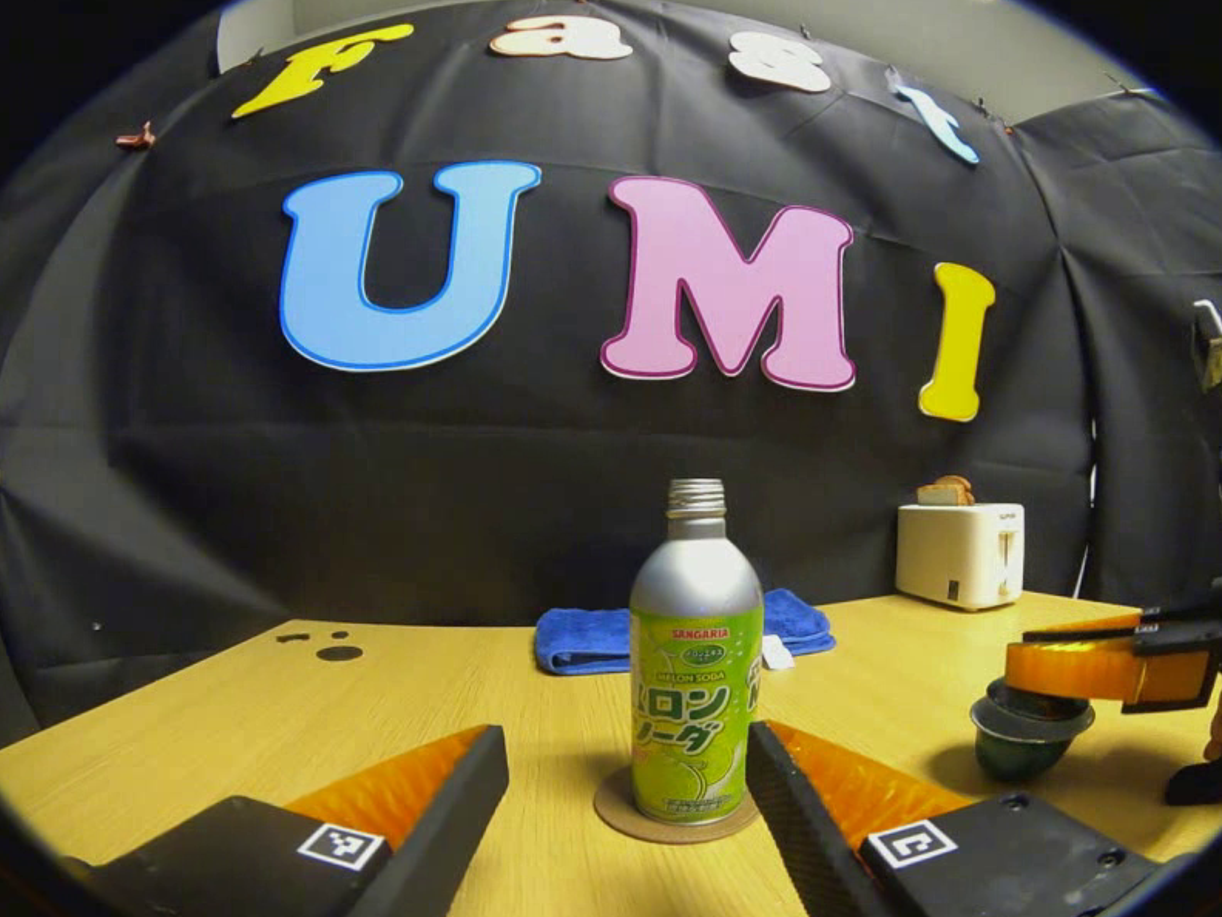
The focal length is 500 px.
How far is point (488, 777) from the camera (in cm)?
12.1
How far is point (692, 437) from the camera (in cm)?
57.0
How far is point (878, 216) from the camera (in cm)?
56.0
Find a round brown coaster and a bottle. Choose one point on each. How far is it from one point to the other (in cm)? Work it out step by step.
Round brown coaster: at (630, 822), depth ≈ 20.3 cm
Bottle: at (698, 593), depth ≈ 19.1 cm
Offset across the image ≈ 14.4 cm
Depth offset = 20.3 - 19.1 = 1.2 cm
Distance = √(offset across the image² + depth offset²) = √(14.4² + 1.2²) = 14.4 cm
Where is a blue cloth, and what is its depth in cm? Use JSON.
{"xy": [582, 636], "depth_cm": 49.6}
